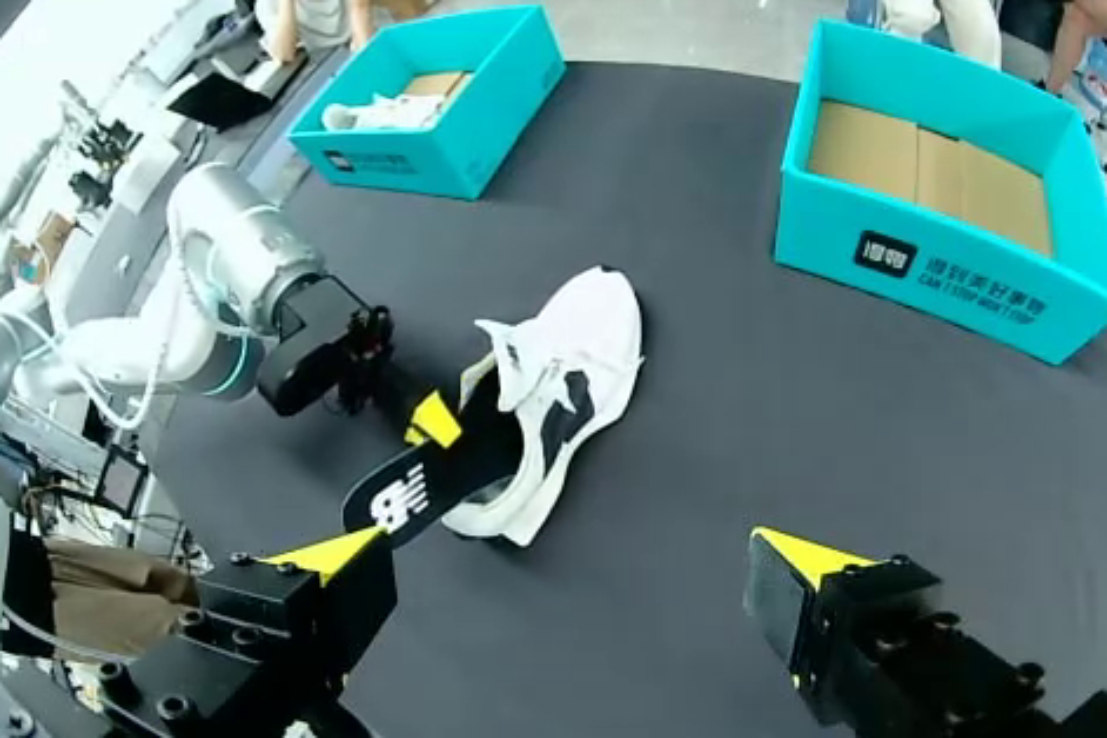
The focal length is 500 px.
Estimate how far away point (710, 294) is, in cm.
49.6
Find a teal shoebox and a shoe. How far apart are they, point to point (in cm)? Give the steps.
Teal shoebox: at (506, 50), depth ≈ 58.3 cm
Shoe: at (565, 365), depth ≈ 42.7 cm
Offset in the image plane ≈ 43.8 cm
Depth offset = 58.3 − 42.7 = 15.6 cm
Distance = √(offset in the image plane² + depth offset²) = √(43.8² + 15.6²) = 46.5 cm
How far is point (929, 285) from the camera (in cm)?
38.2
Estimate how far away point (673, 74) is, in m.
0.652
